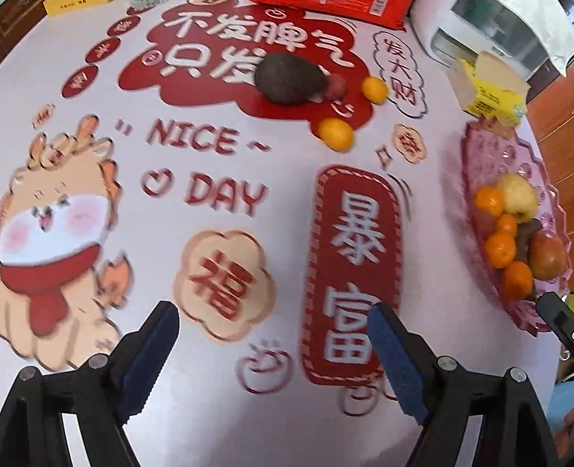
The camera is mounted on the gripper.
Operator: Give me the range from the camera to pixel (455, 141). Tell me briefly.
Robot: About 33.0cm.
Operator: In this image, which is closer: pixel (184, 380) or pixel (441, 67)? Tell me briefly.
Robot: The nearer one is pixel (184, 380).
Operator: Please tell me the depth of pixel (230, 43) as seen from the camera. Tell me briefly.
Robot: I'd estimate 30.3cm.
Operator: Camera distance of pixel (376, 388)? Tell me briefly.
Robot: 22.0cm.
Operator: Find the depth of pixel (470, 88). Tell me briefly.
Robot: The depth is 33.2cm.
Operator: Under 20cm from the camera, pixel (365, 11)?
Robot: Nope
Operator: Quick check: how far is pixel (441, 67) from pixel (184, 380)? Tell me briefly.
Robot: roughly 60.4cm
